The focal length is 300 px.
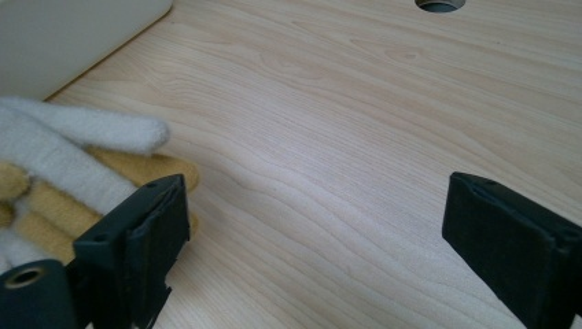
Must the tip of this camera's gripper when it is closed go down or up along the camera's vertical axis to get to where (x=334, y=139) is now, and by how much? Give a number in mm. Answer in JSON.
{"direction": "up", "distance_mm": 27}

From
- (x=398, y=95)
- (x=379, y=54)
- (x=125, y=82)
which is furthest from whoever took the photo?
(x=125, y=82)

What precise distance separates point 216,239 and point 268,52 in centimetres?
20.2

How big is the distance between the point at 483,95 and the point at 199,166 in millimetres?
238

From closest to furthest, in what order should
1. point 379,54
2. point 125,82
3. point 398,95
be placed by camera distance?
point 398,95
point 379,54
point 125,82

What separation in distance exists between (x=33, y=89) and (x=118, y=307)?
1.164 feet

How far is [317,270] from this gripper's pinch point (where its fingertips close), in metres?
0.09

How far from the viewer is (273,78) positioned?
0.29m

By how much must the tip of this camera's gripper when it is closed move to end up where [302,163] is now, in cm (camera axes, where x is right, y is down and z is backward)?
(0.1, -0.7, -11.8)

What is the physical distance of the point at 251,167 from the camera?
23.4 cm

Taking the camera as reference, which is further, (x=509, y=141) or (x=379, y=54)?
(x=379, y=54)

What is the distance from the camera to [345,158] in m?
0.23

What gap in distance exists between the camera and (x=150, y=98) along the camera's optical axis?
11.80 inches

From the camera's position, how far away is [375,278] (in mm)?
177

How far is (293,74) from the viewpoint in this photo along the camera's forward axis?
287 mm

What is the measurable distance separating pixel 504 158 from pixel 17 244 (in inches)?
11.64

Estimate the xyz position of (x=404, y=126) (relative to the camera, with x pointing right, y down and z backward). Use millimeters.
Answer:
(90, -30, -236)

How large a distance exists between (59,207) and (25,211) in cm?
1.8

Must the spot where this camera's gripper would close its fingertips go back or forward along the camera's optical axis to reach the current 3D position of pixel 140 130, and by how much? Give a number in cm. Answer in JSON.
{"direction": "forward", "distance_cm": 3.7}

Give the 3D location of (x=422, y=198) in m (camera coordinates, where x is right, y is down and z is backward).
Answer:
(0.089, 0.023, -0.202)

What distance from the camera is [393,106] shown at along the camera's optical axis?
249 millimetres

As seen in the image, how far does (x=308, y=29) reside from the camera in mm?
324

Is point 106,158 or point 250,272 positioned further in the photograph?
point 250,272

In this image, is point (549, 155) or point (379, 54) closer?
point (549, 155)

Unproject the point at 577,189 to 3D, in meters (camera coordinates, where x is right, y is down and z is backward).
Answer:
(0.183, 0.016, -0.190)

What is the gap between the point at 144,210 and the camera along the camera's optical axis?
70 millimetres

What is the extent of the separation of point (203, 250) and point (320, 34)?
9.59 inches
